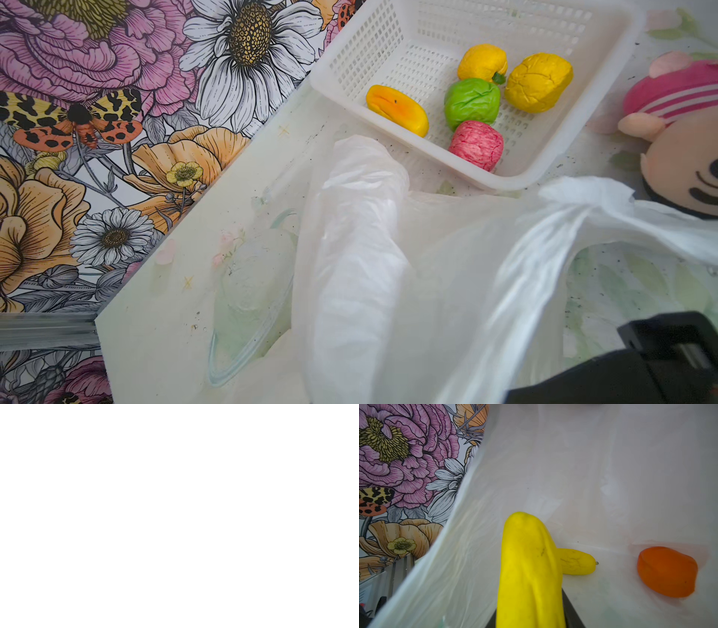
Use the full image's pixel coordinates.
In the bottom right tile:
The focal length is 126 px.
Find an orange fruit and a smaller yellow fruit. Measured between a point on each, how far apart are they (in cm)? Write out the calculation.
Orange fruit: pixel (665, 570), depth ~ 20.5 cm
Smaller yellow fruit: pixel (577, 562), depth ~ 26.3 cm
Gap across the image ~ 12.7 cm
Depth gap = 26.3 - 20.5 = 5.8 cm
Straight-line distance = sqrt(gap across the image**2 + depth gap**2) = sqrt(12.7**2 + 5.8**2) = 14.0 cm
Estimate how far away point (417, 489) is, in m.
0.394
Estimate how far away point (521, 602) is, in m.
0.065
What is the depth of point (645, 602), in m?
0.215
